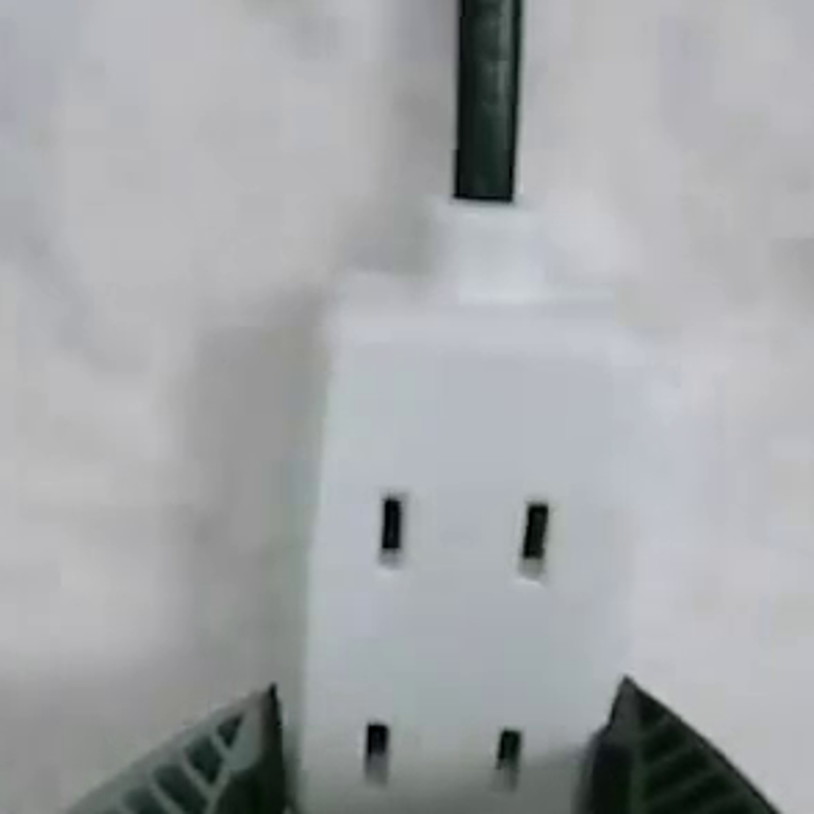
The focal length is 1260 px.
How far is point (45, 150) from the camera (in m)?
0.097
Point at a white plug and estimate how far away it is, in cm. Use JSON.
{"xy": [466, 580], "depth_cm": 11.2}
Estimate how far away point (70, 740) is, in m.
0.123
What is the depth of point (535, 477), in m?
0.109
